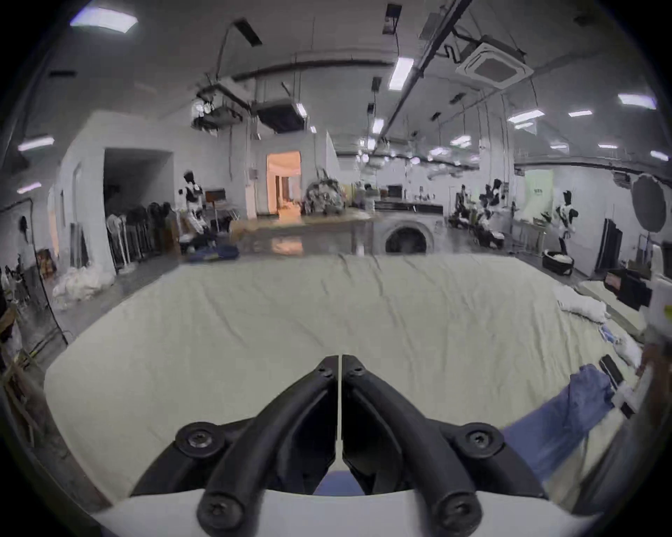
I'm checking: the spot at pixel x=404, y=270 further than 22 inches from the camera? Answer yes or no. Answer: Yes.
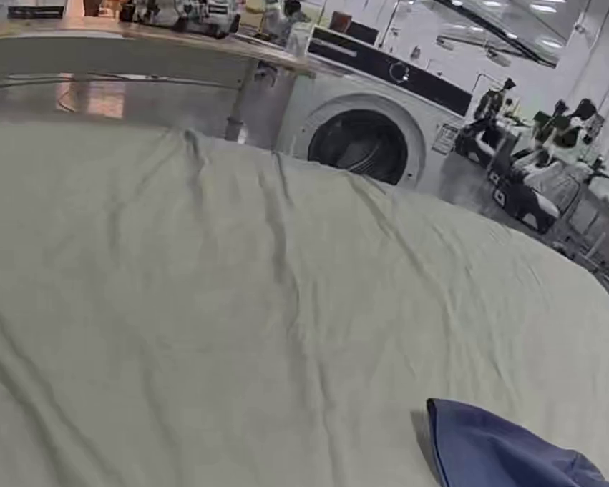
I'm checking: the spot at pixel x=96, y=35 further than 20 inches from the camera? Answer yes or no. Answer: Yes.
